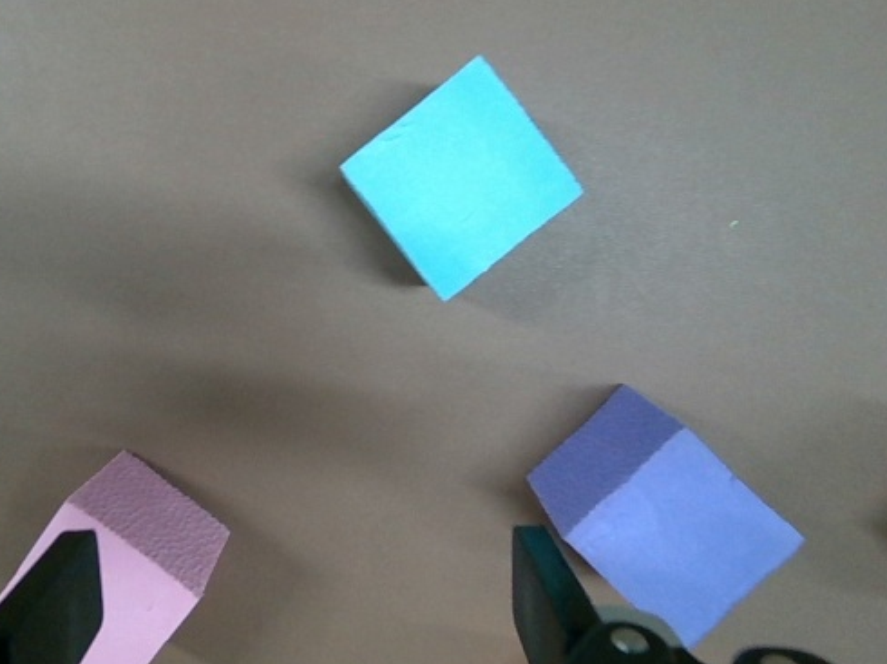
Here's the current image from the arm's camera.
(1) In the real world, how wide is the purple block seen at (x=636, y=494)?
(A) 11 centimetres
(B) 6 centimetres
Solution: (B) 6 centimetres
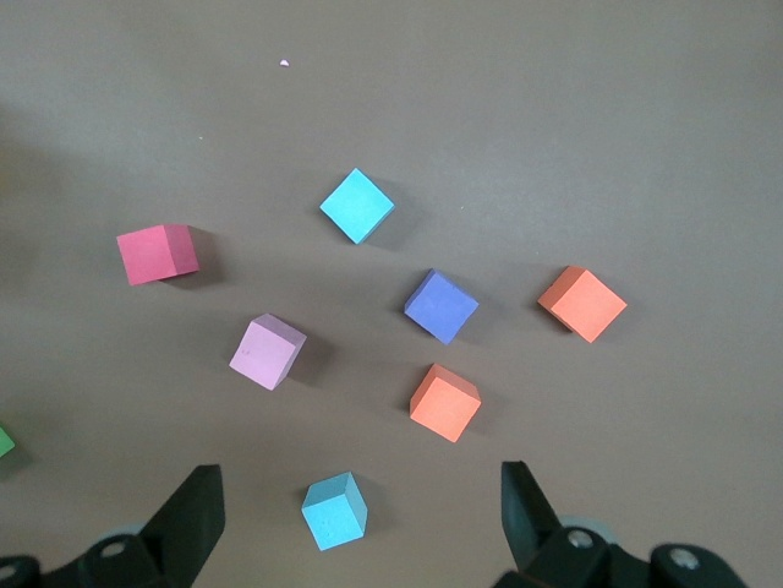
(2) In the real world, how wide is the light blue block seen at (x=357, y=207)?
(A) 4 centimetres
(B) 6 centimetres
Solution: (B) 6 centimetres
